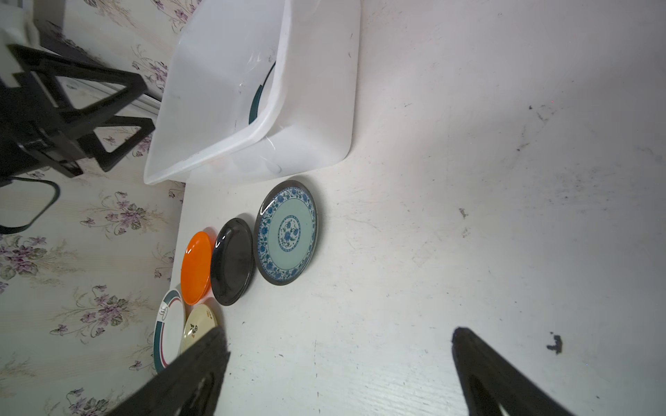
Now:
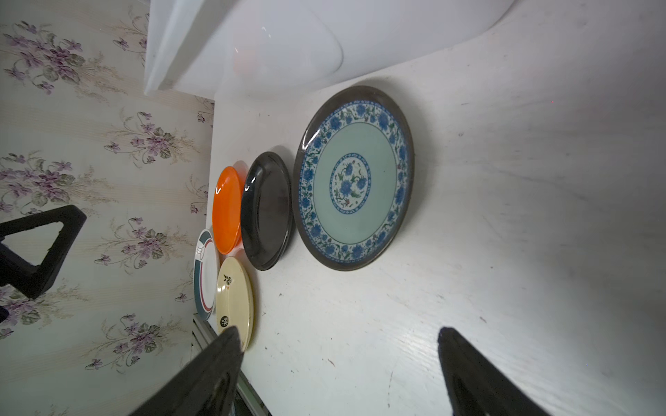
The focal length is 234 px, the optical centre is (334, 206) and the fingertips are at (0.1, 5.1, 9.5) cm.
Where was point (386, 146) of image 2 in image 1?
[307, 210]
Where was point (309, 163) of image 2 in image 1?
[264, 223]
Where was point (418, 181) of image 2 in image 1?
[321, 227]
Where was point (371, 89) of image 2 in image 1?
[297, 182]
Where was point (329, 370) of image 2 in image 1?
[279, 361]
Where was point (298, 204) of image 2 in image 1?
[257, 250]
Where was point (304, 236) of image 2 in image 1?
[262, 270]
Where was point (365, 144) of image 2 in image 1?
[296, 210]
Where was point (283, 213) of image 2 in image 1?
[244, 261]
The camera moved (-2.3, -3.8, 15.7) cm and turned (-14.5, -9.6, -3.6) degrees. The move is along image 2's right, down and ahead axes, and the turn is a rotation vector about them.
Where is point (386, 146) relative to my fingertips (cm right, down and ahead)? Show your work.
Same point in image 1: (307, 210)
Lens distortion: small
Without the rotation = (307, 210) rotated by (14.5, 9.6, 3.6) degrees = (348, 149)
Shift in x = 348 - 386 = -38 px
Pixels from centre = 348 - 334 = 14 px
Depth = (focal length * move right - pixels from centre * move ahead) / shift = (234 * (-2.3) - 14 * 15.7) / (-38) = (-538.2 - 219.8) / (-38) = -758 / (-38) = 19.9 cm
Right of the camera ~ 4.4 cm
Down from the camera ~ -4.8 cm
Offset = (right, down, depth) - fingertips = (4.4, -4.8, 19.9) - (0.1, 5.1, 9.5) = (4.3, -9.9, 10.4) cm
Would the fingertips close on that exact spot? no
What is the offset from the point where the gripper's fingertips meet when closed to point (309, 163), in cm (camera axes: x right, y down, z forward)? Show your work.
Same point in image 1: (264, 223)
Lens distortion: small
Without the rotation = (264, 223) rotated by (14.5, 9.6, 3.6) degrees = (305, 160)
Shift in x = 305 - 309 = -4 px, too small to triangulate
Depth ~ 26.0 cm
Right of the camera ~ -2.8 cm
Down from the camera ~ -4.4 cm
Offset = (right, down, depth) - fingertips = (-2.8, -4.4, 26.0) - (0.1, 5.1, 9.5) = (-2.9, -9.5, 16.5) cm
Would the fingertips close on that exact spot? no
